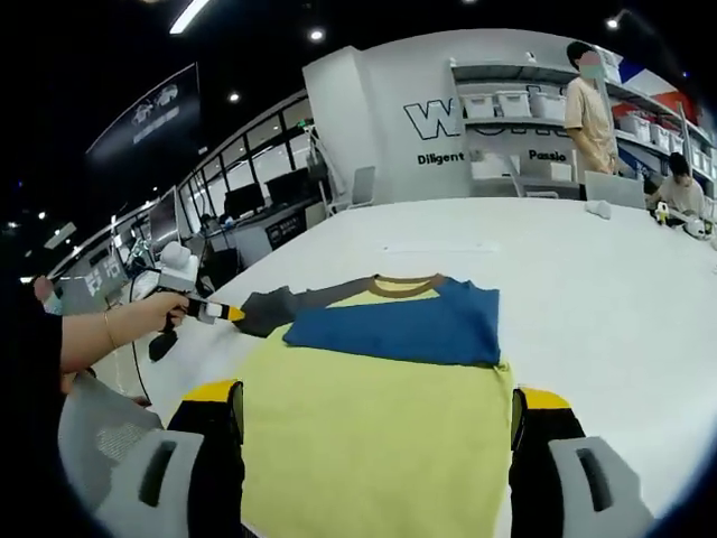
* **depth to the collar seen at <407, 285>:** 41.1 centimeters.
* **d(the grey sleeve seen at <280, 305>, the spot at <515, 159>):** 235.6 centimeters.
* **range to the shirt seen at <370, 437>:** 18.6 centimeters.
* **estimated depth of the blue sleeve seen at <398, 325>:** 32.0 centimeters.
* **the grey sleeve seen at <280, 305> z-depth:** 44.4 centimeters.
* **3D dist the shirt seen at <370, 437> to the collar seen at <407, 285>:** 27.2 centimeters.
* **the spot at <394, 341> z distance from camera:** 29.5 centimeters.
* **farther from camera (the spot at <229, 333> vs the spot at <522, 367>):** The spot at <229, 333>.
